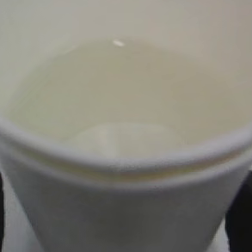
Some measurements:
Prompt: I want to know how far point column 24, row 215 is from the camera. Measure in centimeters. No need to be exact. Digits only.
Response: 15

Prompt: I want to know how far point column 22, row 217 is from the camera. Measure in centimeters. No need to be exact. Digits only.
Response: 15

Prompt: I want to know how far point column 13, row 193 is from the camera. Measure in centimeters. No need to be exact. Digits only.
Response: 15

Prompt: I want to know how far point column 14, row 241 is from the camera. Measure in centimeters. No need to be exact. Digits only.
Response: 14

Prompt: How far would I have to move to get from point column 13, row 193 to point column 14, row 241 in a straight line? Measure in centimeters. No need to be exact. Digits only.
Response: 2

